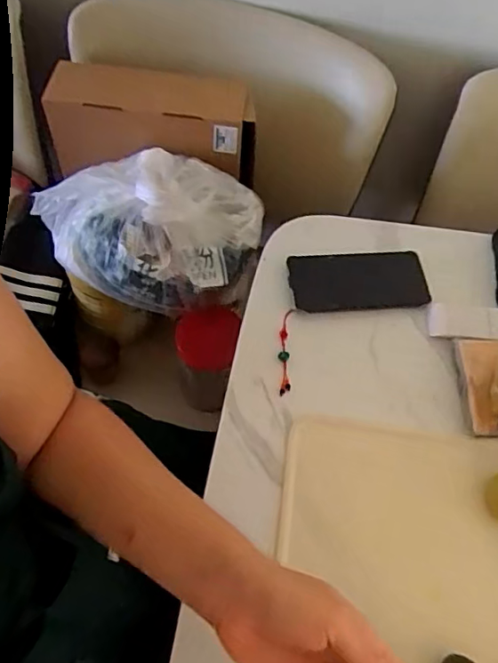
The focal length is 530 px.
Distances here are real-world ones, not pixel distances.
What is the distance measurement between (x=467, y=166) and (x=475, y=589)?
577mm

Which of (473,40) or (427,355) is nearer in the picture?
(427,355)

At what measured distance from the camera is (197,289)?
0.649 m

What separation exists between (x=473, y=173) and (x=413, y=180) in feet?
0.448

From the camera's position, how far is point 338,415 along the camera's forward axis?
0.554m

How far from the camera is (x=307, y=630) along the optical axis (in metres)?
0.320

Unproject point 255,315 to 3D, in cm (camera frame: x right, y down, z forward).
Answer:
(0.7, -1.7, 59.4)

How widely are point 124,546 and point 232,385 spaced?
21.1 centimetres

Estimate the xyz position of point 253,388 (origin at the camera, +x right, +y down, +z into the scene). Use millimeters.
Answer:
(5, 60, 562)

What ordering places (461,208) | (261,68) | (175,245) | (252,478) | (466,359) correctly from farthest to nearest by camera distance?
1. (461,208)
2. (261,68)
3. (175,245)
4. (466,359)
5. (252,478)

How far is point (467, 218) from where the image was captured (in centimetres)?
83.5

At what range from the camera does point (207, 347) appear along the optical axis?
73.0cm

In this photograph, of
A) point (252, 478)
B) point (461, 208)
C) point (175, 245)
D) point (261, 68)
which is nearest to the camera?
point (252, 478)

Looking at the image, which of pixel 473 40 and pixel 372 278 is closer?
pixel 372 278

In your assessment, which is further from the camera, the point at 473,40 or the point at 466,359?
the point at 473,40

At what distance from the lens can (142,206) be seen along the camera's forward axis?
0.623 metres

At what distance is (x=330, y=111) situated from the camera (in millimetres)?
748

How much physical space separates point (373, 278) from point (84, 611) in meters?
0.447

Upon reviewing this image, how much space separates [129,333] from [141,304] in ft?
0.581

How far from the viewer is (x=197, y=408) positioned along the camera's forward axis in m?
0.854

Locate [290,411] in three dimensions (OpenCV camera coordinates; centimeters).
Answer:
(4.3, 8.3, 55.4)

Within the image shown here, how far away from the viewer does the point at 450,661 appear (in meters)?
0.446
